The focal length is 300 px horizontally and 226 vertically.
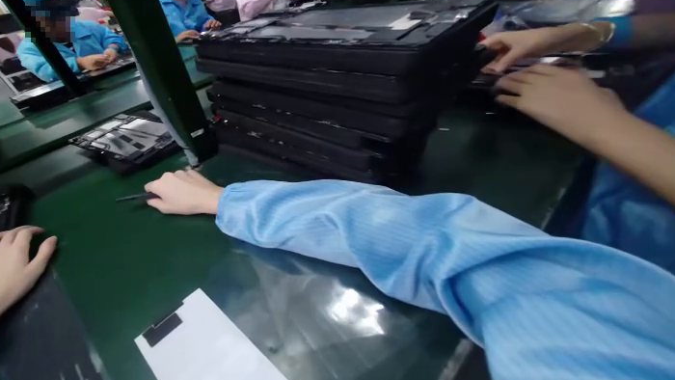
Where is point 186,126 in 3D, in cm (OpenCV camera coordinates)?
(-19.5, -10.7, 36.8)

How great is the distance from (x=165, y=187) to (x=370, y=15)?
0.335 m

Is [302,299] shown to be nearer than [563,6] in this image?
Yes

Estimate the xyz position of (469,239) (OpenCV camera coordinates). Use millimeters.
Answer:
(74, 36, 251)

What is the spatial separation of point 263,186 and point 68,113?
33.63 inches

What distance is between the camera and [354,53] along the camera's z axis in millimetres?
226

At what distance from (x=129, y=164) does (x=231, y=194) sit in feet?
0.815

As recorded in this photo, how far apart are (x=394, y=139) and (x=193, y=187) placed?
0.231 m

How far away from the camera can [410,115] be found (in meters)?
0.274

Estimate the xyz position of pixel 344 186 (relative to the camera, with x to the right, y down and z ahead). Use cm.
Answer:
(0.5, -0.5, 33.0)

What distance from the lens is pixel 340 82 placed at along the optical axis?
254 millimetres

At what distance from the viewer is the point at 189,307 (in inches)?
11.05

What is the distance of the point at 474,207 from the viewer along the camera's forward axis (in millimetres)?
295

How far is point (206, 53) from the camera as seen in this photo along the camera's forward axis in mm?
283

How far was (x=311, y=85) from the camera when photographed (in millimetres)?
269

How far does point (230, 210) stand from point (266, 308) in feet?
0.364

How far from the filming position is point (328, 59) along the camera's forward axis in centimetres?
23.9

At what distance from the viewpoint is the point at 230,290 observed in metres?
0.301

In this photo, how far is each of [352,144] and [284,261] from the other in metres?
0.170
